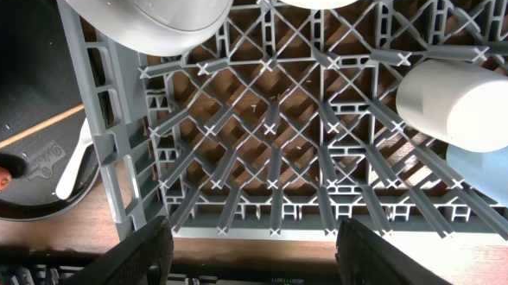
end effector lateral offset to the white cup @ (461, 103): right by 6 inches
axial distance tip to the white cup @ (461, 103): 4 inches
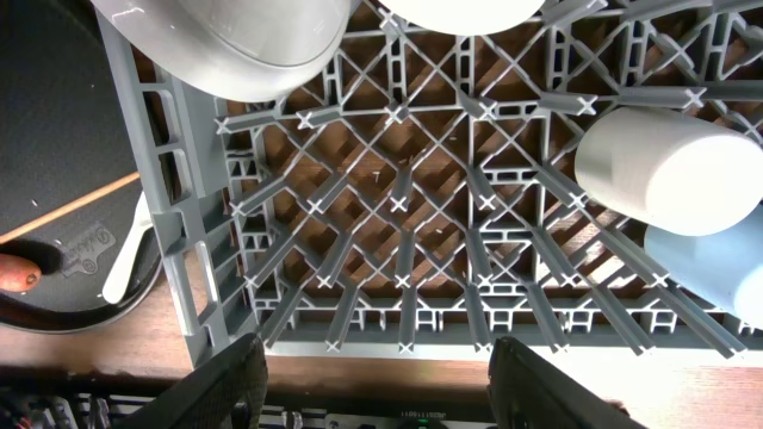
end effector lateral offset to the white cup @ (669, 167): right by 6 inches
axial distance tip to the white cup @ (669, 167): 4 inches
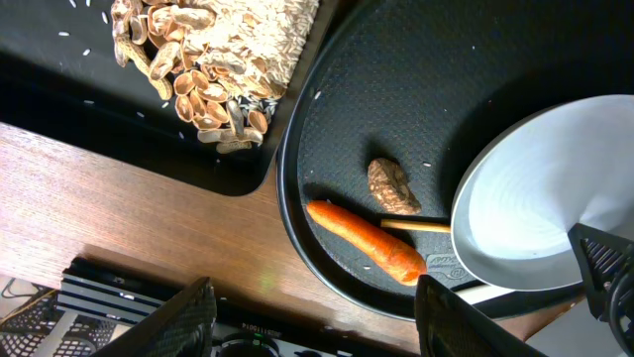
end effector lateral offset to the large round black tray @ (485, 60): right by 5 inches
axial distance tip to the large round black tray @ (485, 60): 7 inches
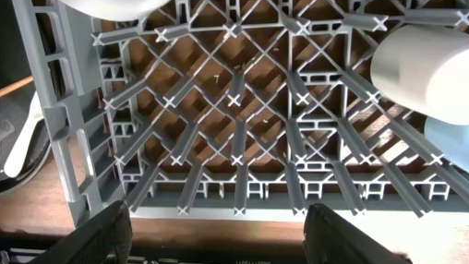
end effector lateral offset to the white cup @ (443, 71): right by 6 inches
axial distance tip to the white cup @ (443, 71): 4 inches
